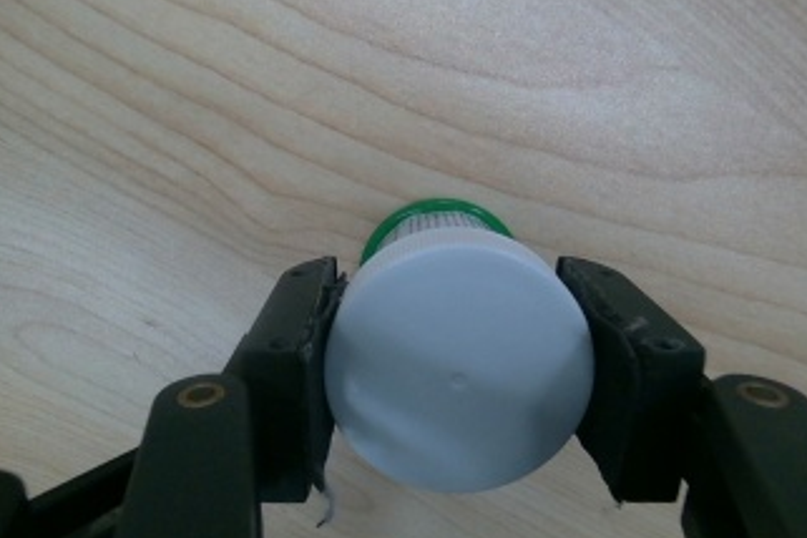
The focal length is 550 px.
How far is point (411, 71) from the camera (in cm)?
12.0
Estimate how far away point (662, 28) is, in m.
0.117
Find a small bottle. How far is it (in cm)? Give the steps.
Location: (458, 363)
Edge pixels: (356, 450), (545, 261)
Apparent size = sqrt((545 - 356)**2 + (450 - 261)**2) = 267 px
True size ~ 4.1 cm
Distance = focal length * true size / apparent size = 550 * 4.1 / 267 = 8.4 cm
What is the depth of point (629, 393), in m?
0.073
